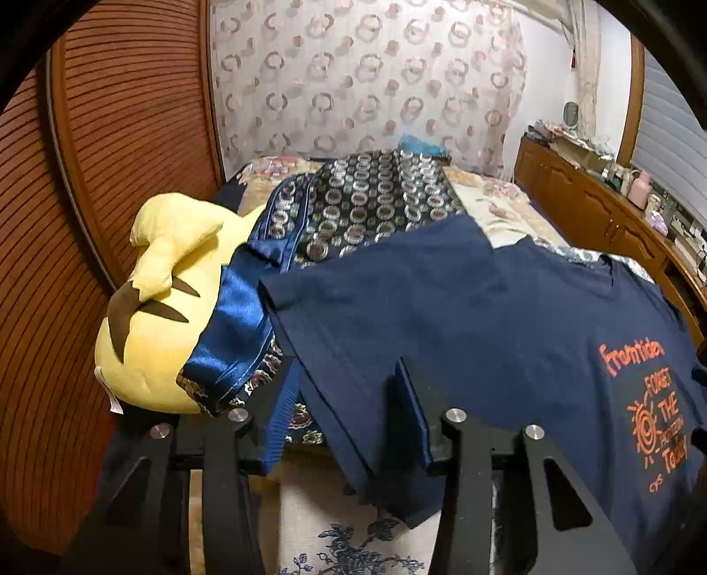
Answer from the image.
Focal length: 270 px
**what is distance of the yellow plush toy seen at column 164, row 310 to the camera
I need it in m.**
0.292

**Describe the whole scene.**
A navy T-shirt with orange print is spread over a pile of fabrics, including a shiny blue cloth and a dark patterned one, with a yellow plush toy on the left. Black gripper fingers reach in from the bottom of the view. Behind are a curved wooden panel, a pale curtain with a circle pattern, and a wooden cabinet with assorted items on top.

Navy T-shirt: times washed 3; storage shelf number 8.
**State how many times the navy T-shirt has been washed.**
The navy T-shirt has been washed 3 times.

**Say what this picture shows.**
Two black grippers are in front of a navy T-shirt and other fabrics piled on furniture in a room, with a yellow plush toy beside them.

